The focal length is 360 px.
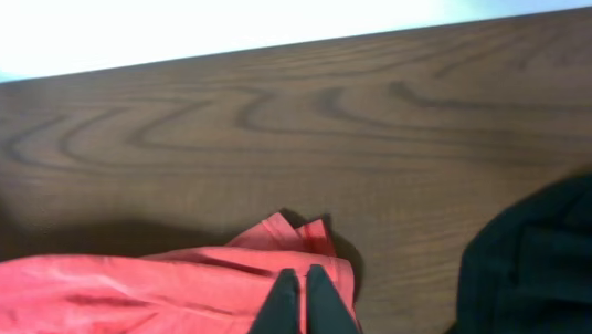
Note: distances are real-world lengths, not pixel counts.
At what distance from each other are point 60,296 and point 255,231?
19.1 centimetres

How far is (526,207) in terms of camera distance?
0.949 feet

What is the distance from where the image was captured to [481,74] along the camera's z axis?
0.341 meters

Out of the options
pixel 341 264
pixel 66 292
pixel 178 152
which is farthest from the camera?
pixel 178 152

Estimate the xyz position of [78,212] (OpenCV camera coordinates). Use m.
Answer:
(-0.247, 0.052, 0.409)

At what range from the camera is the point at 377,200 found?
328 mm

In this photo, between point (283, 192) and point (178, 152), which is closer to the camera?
point (283, 192)

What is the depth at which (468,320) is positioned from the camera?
0.272 m

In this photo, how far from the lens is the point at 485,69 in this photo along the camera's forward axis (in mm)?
342

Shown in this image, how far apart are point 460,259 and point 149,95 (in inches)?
15.13

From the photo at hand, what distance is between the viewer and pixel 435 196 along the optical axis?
31.6 centimetres

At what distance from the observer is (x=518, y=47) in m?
0.341

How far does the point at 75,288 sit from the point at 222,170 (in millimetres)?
173

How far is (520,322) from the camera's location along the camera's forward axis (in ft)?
0.847

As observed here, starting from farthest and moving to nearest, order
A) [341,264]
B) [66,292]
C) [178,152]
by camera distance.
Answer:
[178,152], [66,292], [341,264]

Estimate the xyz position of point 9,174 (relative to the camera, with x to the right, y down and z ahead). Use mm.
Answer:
(-367, 9, 458)

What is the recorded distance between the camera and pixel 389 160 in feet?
1.105

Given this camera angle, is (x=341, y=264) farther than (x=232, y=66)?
No

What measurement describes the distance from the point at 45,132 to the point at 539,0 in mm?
584

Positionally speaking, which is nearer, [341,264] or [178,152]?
[341,264]

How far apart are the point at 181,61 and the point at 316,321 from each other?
1.436 ft

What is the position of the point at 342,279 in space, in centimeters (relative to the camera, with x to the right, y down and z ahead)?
(4.0, 9.5, 30.3)

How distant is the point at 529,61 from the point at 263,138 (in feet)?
0.882
